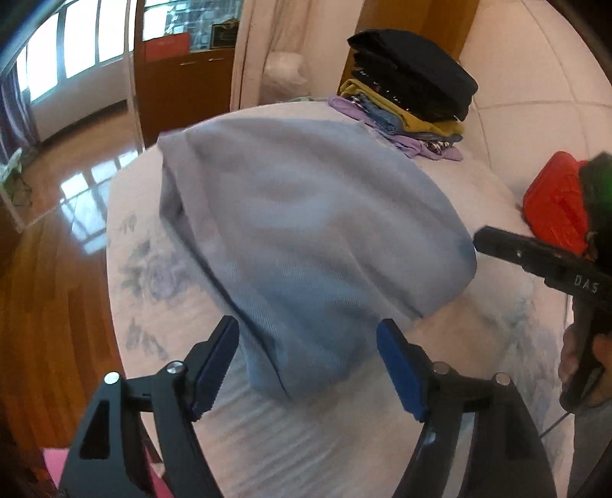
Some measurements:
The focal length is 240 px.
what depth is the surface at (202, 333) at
I'd estimate 0.148 meters.
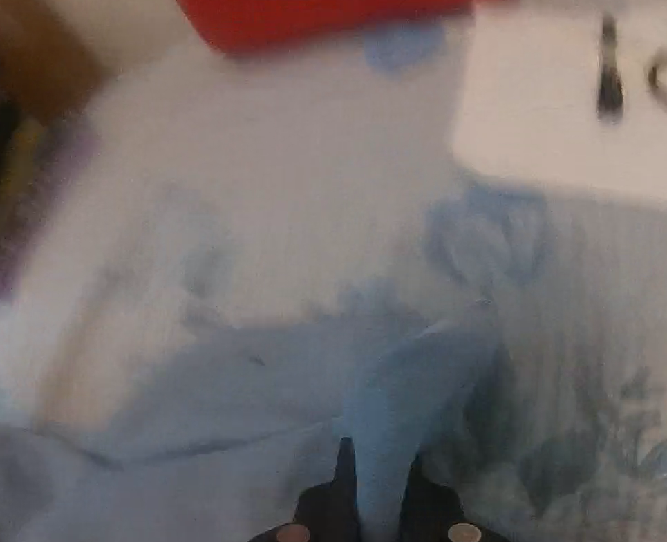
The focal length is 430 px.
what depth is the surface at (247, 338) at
I'd estimate 0.217 meters.
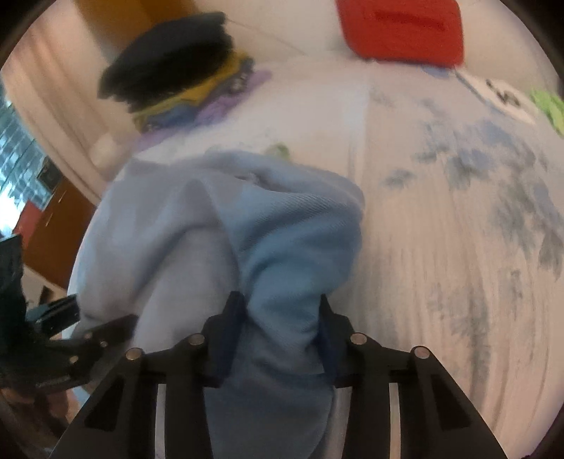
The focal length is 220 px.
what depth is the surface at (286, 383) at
I'd estimate 0.087 meters.
